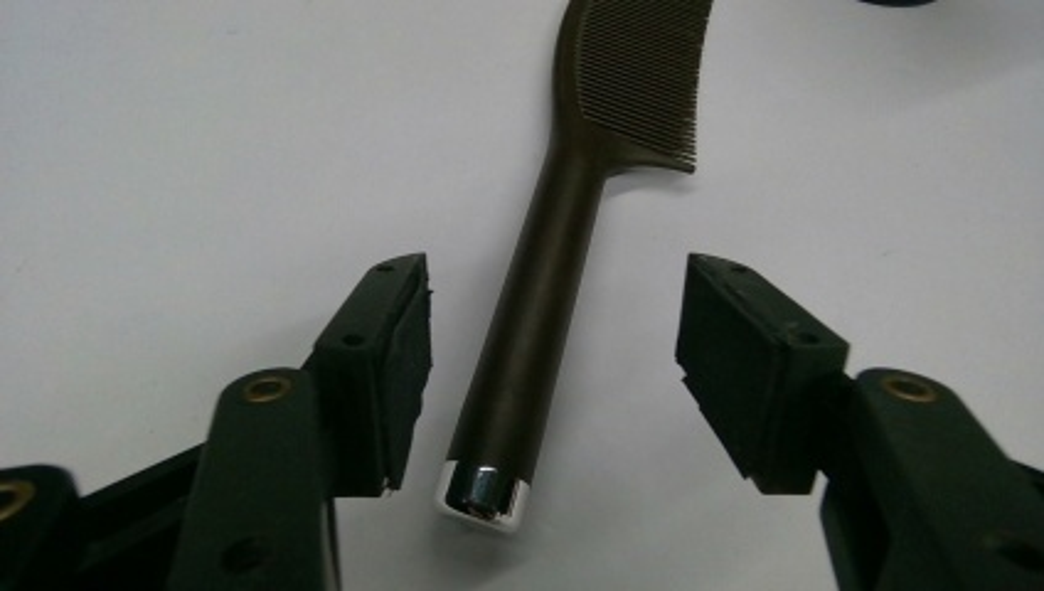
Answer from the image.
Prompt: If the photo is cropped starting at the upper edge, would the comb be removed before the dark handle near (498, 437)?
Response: yes

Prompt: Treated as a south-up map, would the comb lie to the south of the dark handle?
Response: yes

